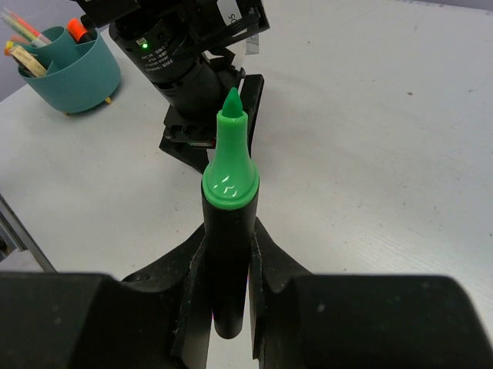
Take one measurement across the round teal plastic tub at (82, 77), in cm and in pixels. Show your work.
True size ≈ 14.0 cm
Opposite edges: (39, 94), (103, 41)
Size in pixels = √((103 - 39)² + (94 - 41)²) = 83 px
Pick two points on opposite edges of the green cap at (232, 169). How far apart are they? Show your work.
True size ≈ 2.6 cm
Opposite edges: (224, 208), (246, 114)
Size in pixels = √((246 - 224)² + (208 - 114)²) = 97 px
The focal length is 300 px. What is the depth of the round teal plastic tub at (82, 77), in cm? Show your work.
Depth = focal length × true size / size in pixels = 300 × 14.0 / 83 = 50.6 cm
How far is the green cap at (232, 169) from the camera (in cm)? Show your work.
Depth = focal length × true size / size in pixels = 300 × 2.6 / 97 = 8.0 cm
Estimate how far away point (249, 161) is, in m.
0.085
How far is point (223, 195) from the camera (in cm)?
8.3
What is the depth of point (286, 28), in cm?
57.0
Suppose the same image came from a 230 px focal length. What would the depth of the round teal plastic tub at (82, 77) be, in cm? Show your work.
Depth = focal length × true size / size in pixels = 230 × 14.0 / 83 = 38.8 cm
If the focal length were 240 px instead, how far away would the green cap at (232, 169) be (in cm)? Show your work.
Depth = focal length × true size / size in pixels = 240 × 2.6 / 97 = 6.4 cm
